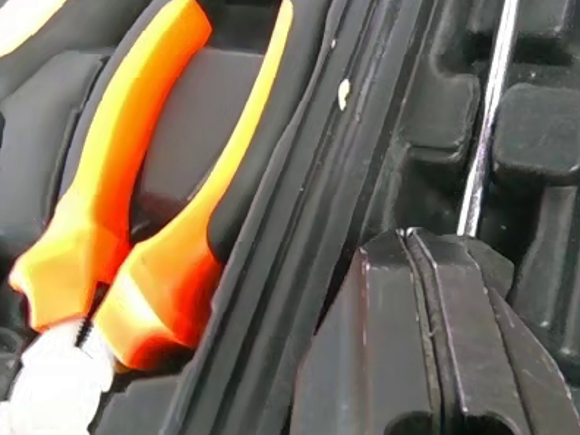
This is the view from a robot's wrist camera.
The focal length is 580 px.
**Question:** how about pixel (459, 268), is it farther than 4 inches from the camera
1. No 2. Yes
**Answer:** 1

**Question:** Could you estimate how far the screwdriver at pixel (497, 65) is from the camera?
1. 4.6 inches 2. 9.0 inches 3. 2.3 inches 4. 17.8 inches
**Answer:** 1

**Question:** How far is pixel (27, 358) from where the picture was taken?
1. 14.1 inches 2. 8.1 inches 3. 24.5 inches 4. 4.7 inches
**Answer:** 4

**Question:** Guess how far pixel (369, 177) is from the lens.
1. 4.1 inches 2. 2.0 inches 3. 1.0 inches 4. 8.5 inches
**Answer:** 1

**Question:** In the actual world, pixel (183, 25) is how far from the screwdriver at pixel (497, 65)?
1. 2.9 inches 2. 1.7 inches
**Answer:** 1

